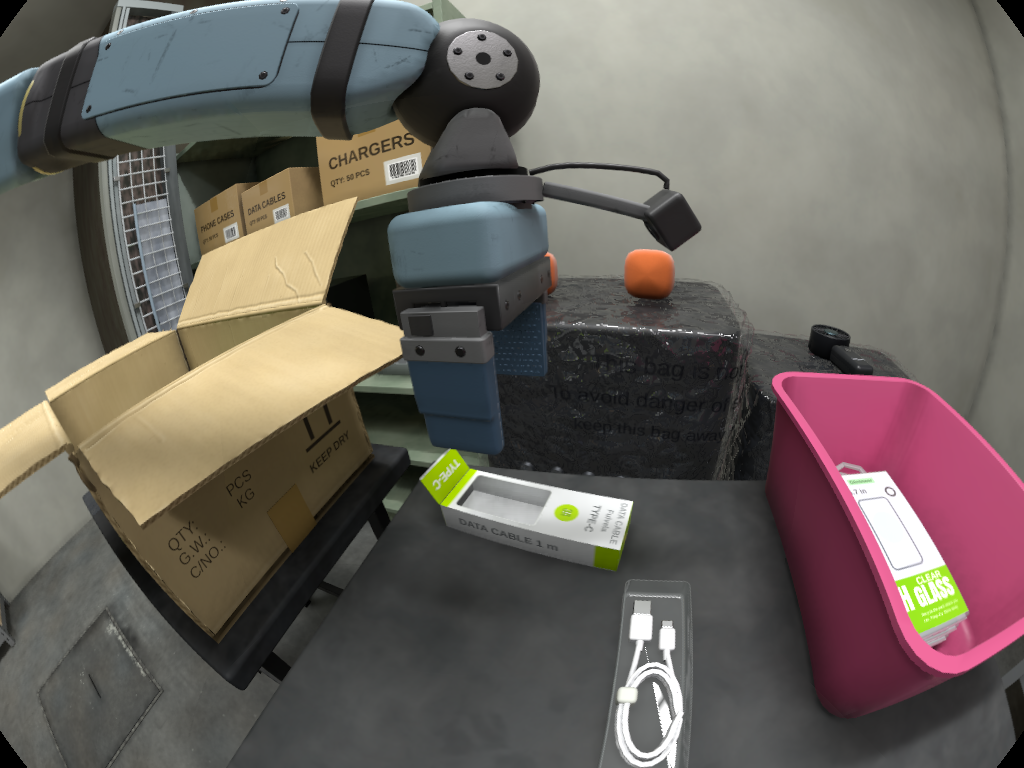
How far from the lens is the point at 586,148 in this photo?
3.017 ft

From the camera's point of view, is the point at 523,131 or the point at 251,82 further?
the point at 523,131

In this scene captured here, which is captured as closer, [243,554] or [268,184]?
[243,554]

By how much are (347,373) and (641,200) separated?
996mm

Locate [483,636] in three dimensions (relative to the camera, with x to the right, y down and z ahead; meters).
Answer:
(-0.019, 0.169, 0.210)

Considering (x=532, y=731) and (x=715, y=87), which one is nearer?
(x=532, y=731)

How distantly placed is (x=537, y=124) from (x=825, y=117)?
92.4 cm

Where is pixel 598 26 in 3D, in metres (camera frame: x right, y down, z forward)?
(0.255, -1.055, 0.718)

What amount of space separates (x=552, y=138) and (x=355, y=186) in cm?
58.3

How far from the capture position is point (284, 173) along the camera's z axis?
761 millimetres

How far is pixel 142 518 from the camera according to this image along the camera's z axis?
0.113 meters

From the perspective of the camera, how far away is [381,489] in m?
0.430

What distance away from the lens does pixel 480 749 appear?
0.447 feet

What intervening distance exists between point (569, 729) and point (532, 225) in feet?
0.921

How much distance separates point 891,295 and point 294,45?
5.152 feet

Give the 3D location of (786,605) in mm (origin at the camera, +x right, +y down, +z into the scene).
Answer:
(197, 159, 183)

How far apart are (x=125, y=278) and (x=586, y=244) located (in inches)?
57.27

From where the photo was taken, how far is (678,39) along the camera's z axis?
67.4cm

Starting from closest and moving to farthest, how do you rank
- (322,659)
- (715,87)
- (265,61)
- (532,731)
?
(265,61) < (532,731) < (322,659) < (715,87)

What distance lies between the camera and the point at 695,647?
0.178 m

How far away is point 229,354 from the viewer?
255mm

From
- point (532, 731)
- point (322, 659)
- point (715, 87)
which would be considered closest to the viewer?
point (532, 731)

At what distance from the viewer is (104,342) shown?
1.216 metres
